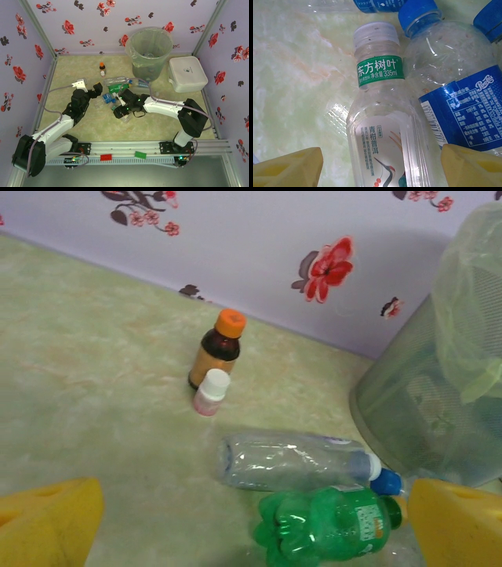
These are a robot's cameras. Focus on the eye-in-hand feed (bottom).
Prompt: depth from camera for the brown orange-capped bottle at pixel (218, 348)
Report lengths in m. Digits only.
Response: 0.316

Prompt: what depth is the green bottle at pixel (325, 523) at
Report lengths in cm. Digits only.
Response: 24.1

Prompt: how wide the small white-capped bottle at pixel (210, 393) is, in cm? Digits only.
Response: 2.7

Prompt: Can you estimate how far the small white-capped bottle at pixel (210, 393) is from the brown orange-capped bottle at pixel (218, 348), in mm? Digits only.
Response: 47

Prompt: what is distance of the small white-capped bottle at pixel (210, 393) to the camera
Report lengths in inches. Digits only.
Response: 12.3

